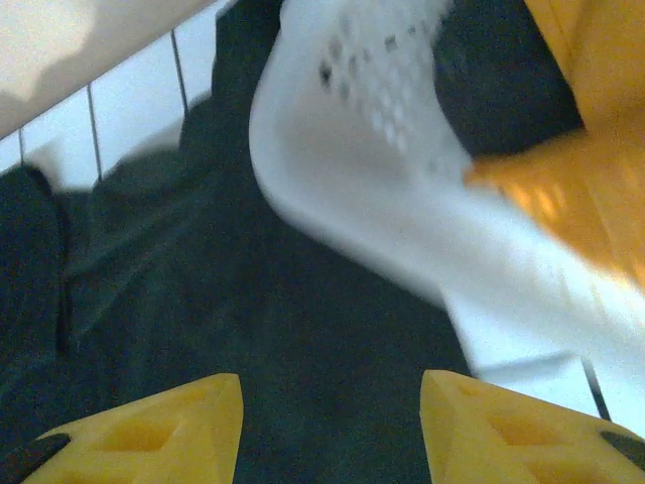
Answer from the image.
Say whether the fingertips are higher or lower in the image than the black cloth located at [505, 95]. lower
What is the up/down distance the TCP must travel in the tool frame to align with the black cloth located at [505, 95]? up: 5.5 centimetres
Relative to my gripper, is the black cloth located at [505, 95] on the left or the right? right
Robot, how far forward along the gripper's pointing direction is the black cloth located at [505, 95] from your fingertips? around 11.1 centimetres
